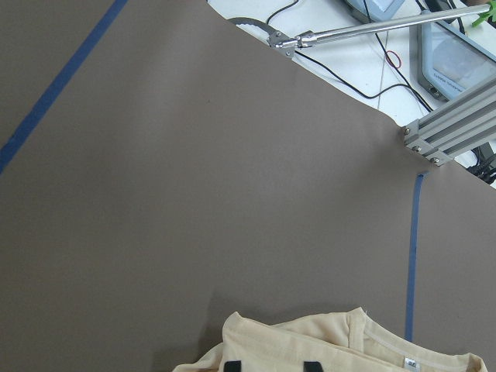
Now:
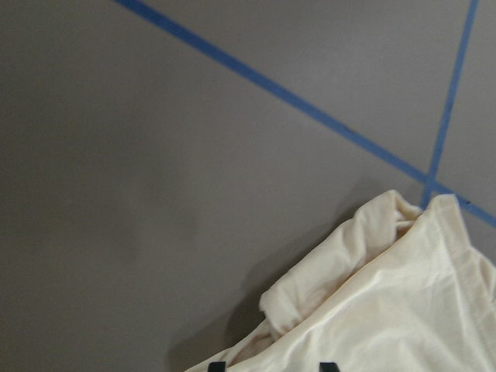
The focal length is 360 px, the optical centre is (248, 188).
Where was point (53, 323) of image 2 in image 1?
out of view
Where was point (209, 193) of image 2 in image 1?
out of view
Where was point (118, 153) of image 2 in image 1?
out of view
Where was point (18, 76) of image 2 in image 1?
out of view
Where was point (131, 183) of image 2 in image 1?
out of view
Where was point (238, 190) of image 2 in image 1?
out of view
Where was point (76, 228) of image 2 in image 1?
out of view
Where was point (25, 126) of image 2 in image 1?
out of view
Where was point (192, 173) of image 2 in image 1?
out of view
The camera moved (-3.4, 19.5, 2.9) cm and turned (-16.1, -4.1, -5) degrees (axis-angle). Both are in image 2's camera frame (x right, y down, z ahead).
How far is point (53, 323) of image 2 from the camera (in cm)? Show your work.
In image 1: out of view, so can't triangulate
Depth by eye ≈ 20.5 cm
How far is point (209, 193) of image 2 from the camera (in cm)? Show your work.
In image 1: out of view, so can't triangulate
Depth by eye ≈ 24.3 cm
